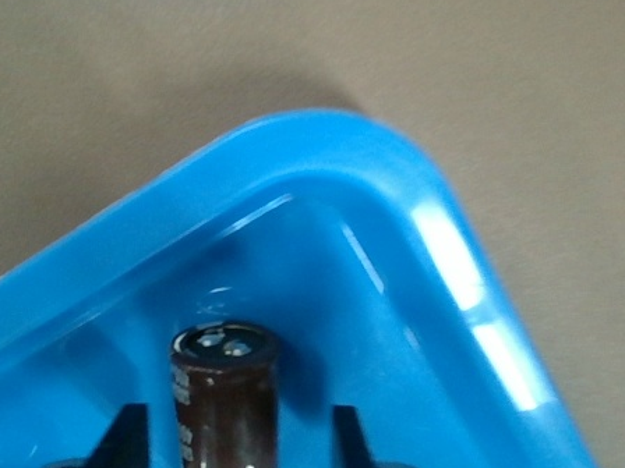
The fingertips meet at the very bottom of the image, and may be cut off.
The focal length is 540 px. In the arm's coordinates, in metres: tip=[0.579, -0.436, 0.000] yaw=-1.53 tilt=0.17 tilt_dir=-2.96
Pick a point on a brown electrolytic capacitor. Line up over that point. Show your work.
Brown electrolytic capacitor: at (225, 445)
Spot straight below the gripper: (238, 451)
Offset right in the image ≈ -0.001 m
Offset up in the image ≈ 0.020 m
Image right, in the arm's axes = (cos(yaw), sin(yaw)) = (cos(-1.53), sin(-1.53)) = (0.041, -0.999)
Image up, in the arm's axes = (-sin(yaw), cos(yaw)) = (0.999, 0.041)
Move = offset right · image right + offset up · image up = -0.001 · (0.041, -0.999) + 0.020 · (0.999, 0.041) = (0.020, 0.002) m
Goal = tip + move = (0.579, -0.436) + (0.020, 0.002) = (0.599, -0.434) m
Distance to move = √(0.020² + 0.002²) = 0.02010 m
Lined up already (within 0.02 m)? 0.02010 ≥ 0.02, so no
